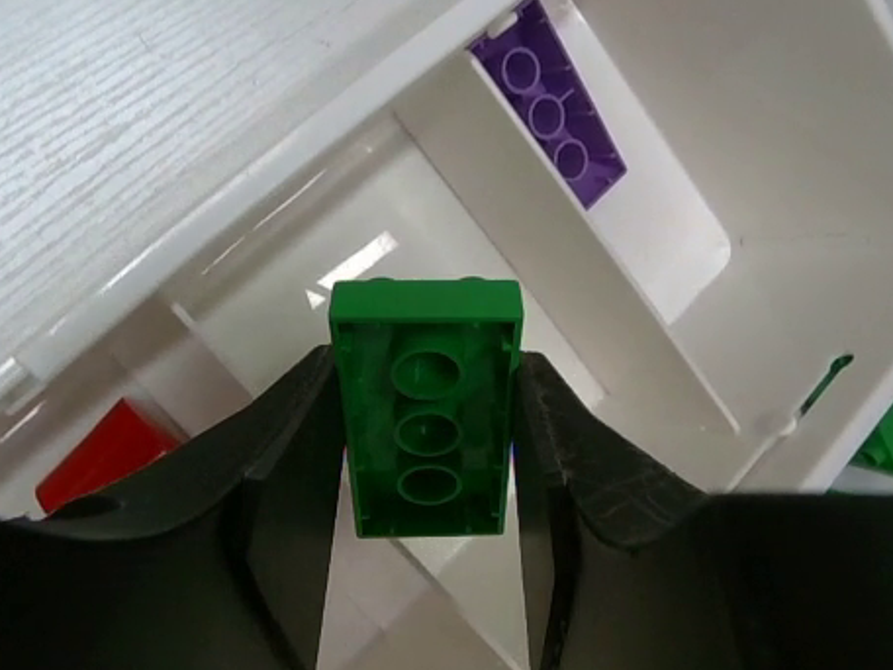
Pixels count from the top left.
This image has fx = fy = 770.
Query: do i go right to grab the purple brick at column 525, row 59?
A: Yes
B: No
Result: A
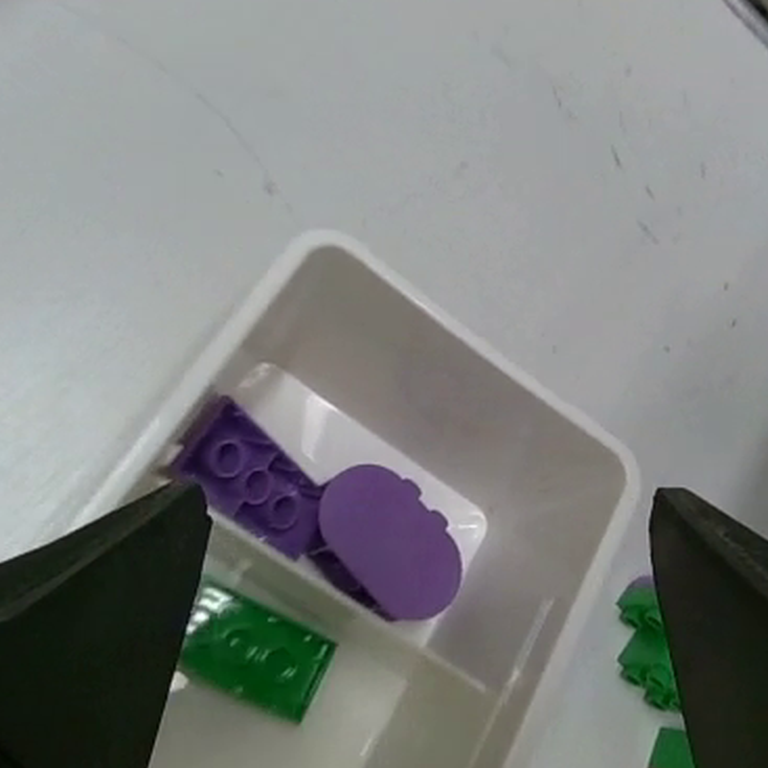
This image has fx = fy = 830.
Query: do i go right to grab the purple lego at column 392, row 555?
A: Yes
B: No
Result: B
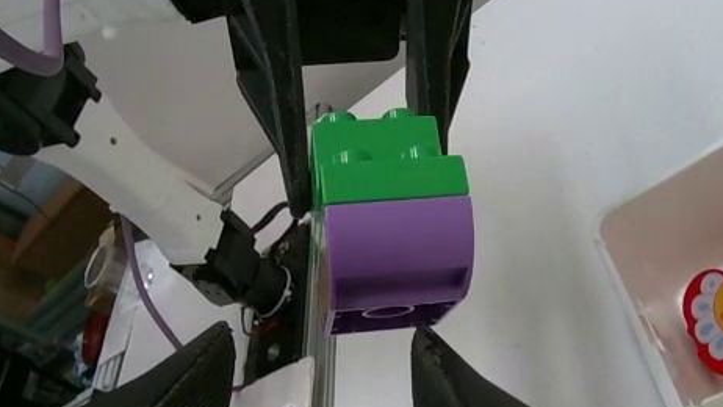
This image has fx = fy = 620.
Query: do i go right to grab the lego at column 366, row 160?
A: Yes
B: No
Result: A
